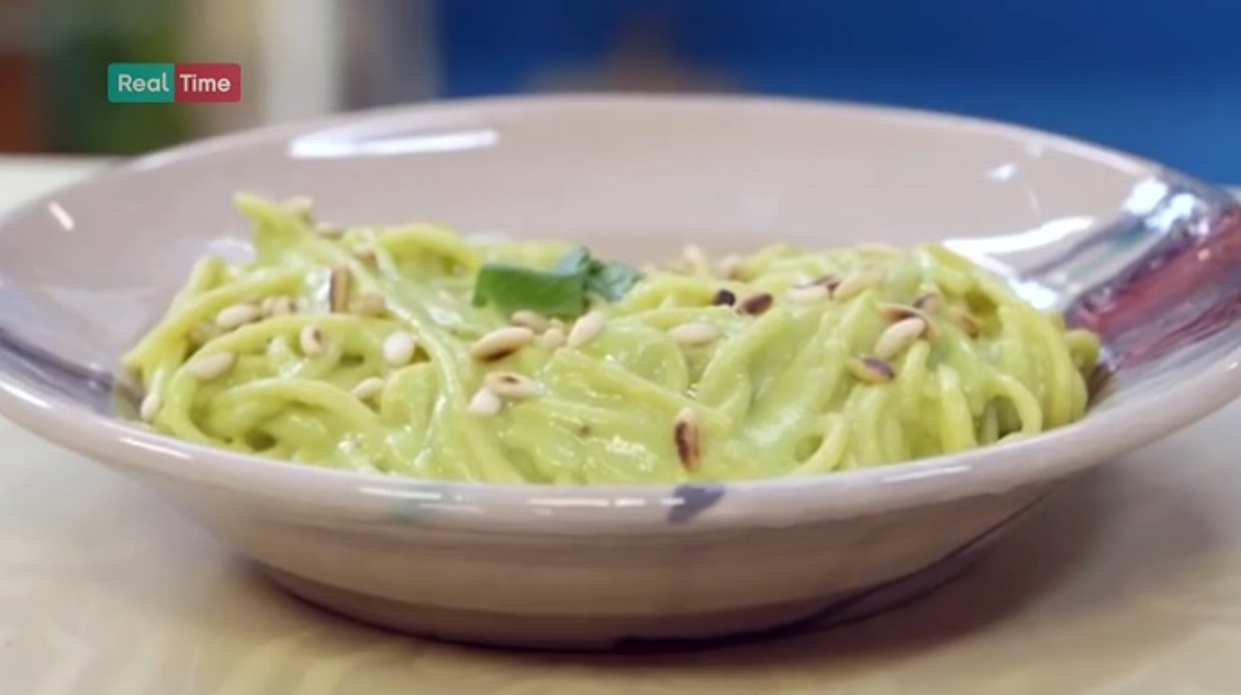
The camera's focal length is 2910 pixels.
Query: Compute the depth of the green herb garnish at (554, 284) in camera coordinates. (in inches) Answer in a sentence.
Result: Seen from the camera, the green herb garnish at (554, 284) lies at a depth of 22.1 inches.
